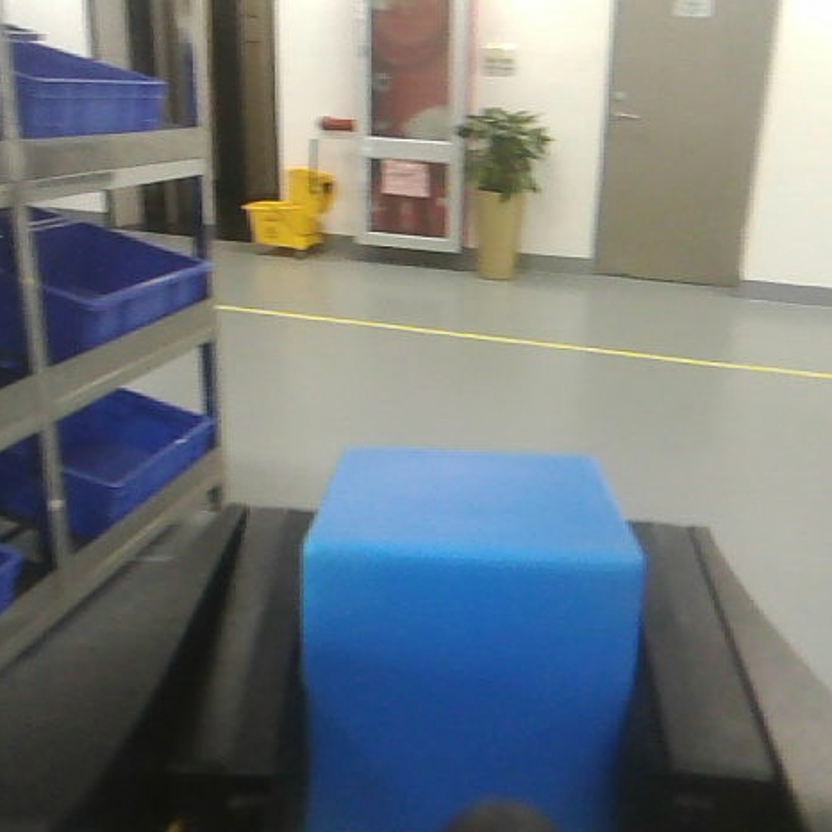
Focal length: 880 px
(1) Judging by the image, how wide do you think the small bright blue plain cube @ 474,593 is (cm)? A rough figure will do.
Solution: About 3 centimetres
